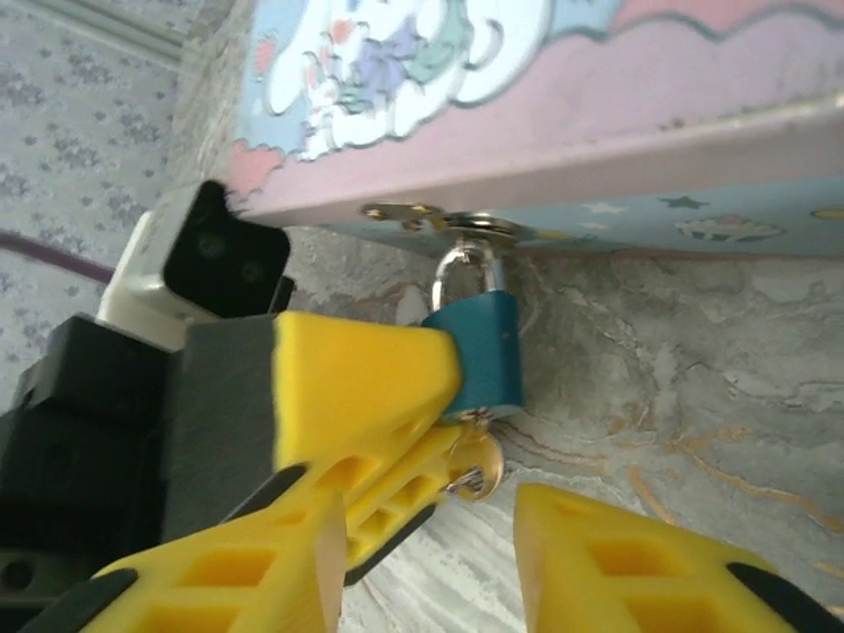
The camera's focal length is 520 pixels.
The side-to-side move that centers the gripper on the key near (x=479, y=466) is 13 millimeters to the right.
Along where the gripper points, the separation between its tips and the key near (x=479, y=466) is 33 millimeters.
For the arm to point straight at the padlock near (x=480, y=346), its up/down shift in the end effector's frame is 22 millimeters up.
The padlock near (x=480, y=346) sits 105 millimeters from the camera.
